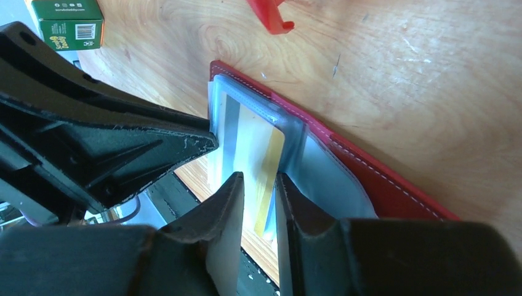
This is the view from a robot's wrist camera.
To centre the small green box at x=66, y=23 in the frame, would a right or left pan of the camera help?
Answer: left
A puck slides from the small green box at x=66, y=23 horizontally toward the right border of the image. Will it go over the image's central vertical line?
Answer: yes
